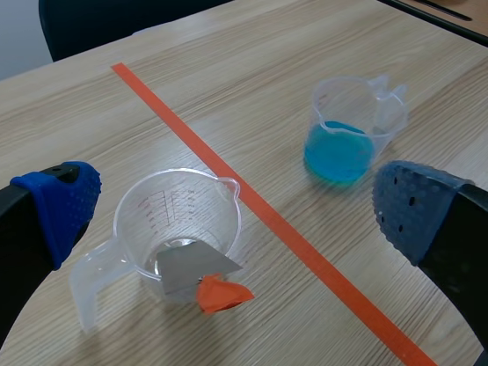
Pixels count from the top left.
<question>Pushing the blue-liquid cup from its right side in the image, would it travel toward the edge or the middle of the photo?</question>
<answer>the middle</answer>
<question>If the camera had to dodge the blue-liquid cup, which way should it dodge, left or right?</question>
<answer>left</answer>
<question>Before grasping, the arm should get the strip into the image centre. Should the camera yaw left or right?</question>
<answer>right</answer>
